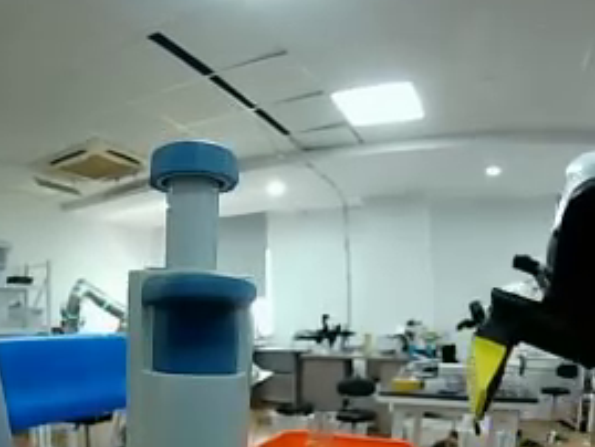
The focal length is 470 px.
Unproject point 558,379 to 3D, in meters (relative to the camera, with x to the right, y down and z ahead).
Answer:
(2.858, 1.378, 4.251)

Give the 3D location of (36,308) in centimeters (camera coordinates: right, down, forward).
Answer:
(-286.6, 86.0, 455.6)

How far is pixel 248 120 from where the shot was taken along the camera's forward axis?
3705 mm

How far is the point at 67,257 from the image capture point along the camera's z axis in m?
5.303

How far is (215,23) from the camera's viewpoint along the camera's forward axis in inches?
95.12

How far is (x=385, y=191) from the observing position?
535.1 centimetres

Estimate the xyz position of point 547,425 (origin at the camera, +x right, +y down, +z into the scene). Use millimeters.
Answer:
(2788, 1858, 4172)

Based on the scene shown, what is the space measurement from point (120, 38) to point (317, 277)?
3.953 m

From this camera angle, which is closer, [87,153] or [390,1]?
[390,1]

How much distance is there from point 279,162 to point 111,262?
118.41 inches

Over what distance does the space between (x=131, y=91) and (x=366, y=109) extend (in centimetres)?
166.5

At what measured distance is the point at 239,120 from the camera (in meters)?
3.686

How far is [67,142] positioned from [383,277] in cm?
367.5

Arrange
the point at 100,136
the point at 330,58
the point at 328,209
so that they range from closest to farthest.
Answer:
1. the point at 330,58
2. the point at 100,136
3. the point at 328,209

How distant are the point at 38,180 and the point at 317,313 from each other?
3536mm

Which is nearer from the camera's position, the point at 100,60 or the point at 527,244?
the point at 100,60

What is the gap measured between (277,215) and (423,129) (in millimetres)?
2738

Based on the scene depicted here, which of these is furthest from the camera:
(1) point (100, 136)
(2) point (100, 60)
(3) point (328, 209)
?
(3) point (328, 209)

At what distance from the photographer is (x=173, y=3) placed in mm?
2201

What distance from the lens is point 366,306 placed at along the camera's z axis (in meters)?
5.438

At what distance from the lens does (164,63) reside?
2.757 m

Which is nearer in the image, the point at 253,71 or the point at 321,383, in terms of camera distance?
the point at 253,71

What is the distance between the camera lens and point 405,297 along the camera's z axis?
5.278m
